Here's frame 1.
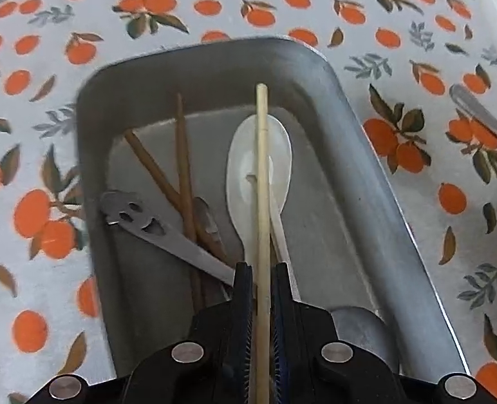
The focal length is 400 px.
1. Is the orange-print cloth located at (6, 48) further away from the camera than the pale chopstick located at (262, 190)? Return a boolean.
True
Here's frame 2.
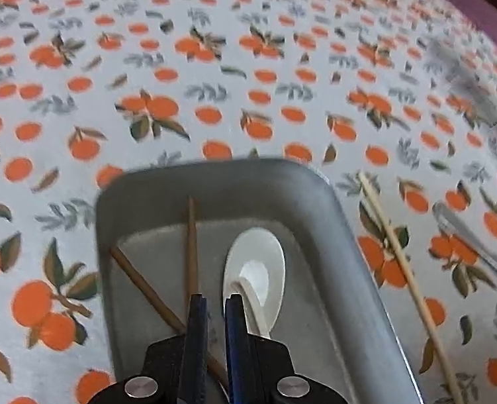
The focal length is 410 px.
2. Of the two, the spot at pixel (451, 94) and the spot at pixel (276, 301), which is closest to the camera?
The spot at pixel (276, 301)
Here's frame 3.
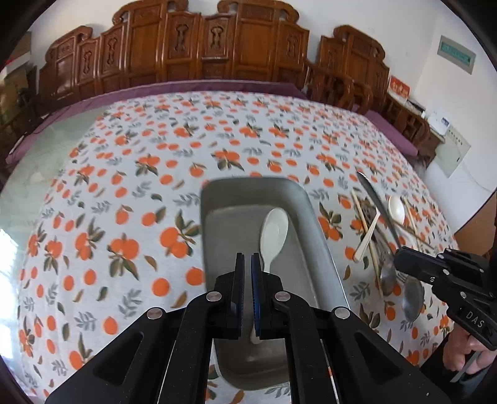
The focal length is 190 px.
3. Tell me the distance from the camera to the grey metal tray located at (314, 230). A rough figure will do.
Approx. 8 inches
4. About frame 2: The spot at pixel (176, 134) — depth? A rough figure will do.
Approx. 12 inches
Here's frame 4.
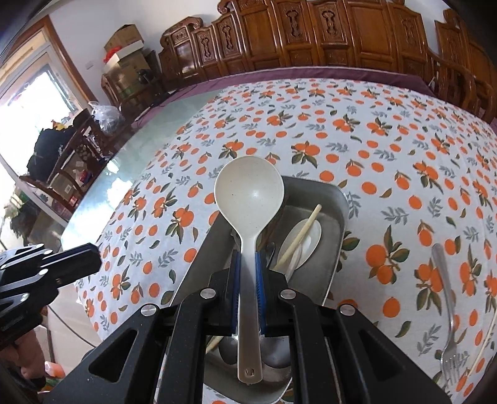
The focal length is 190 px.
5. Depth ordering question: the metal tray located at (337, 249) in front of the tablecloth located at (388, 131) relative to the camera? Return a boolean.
True
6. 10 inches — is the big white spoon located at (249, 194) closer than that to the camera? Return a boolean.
True
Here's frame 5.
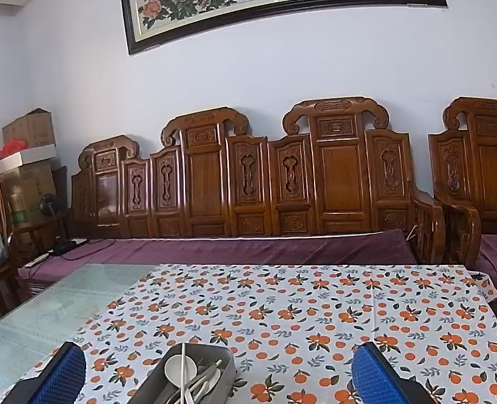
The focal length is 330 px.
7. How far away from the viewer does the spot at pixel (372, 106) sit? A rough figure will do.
Approx. 58 inches
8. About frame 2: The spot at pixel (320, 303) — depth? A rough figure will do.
Approx. 9 inches
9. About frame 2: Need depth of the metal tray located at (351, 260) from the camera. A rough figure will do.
Approx. 8 inches
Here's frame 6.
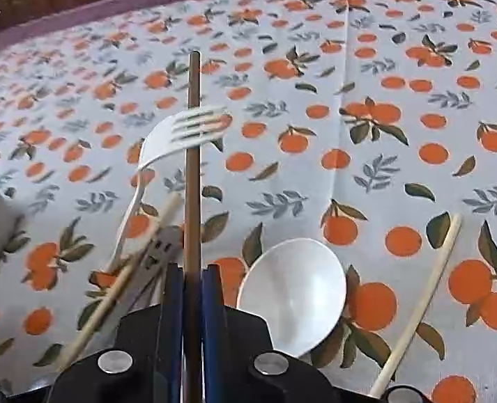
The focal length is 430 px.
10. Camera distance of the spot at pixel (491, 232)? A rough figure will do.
Approx. 9 inches
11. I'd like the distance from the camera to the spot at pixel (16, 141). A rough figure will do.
Approx. 17 inches
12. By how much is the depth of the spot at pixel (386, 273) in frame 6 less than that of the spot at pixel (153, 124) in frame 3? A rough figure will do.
6 inches
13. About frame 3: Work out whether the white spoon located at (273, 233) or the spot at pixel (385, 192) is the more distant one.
The spot at pixel (385, 192)
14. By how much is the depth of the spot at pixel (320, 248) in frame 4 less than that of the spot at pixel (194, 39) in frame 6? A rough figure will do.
12 inches
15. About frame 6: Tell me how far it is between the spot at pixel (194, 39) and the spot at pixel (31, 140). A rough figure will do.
Approx. 9 inches
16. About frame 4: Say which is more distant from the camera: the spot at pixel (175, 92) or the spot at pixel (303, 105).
The spot at pixel (175, 92)
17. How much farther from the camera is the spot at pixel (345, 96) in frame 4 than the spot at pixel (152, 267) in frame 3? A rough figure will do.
6 inches
